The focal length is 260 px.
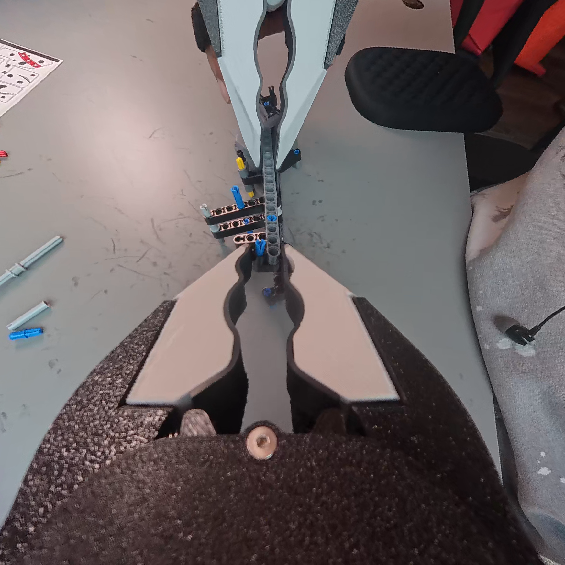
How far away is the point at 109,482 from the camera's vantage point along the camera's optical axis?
0.046 metres

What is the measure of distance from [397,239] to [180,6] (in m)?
0.410

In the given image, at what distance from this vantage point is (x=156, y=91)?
0.865ft

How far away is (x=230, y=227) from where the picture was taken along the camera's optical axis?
0.622ft

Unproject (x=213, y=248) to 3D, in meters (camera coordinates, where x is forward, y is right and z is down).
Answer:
(0.209, -0.057, -0.029)

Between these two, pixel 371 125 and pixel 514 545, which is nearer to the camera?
pixel 514 545

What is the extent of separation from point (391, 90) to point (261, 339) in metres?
0.308

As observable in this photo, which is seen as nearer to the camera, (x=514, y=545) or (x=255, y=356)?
(x=514, y=545)

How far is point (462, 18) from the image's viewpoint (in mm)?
666

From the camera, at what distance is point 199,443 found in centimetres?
5.2

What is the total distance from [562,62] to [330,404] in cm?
318.0

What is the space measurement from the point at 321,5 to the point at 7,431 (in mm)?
297

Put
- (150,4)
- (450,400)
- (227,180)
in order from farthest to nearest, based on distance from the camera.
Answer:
(150,4)
(227,180)
(450,400)

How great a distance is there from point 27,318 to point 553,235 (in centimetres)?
36.8

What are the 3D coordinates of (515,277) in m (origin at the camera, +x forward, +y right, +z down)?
(0.200, 0.172, -0.004)

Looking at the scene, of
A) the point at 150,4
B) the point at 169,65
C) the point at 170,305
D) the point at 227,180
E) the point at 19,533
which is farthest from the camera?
the point at 150,4

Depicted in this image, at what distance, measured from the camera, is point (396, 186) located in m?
0.264

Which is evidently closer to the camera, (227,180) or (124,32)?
(227,180)

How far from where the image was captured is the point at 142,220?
0.684 feet

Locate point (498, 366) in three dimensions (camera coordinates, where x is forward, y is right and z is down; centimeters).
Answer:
(19.3, 15.3, 5.9)

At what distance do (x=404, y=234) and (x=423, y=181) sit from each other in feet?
0.246

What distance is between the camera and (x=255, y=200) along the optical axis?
0.602ft

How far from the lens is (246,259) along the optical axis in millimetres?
125
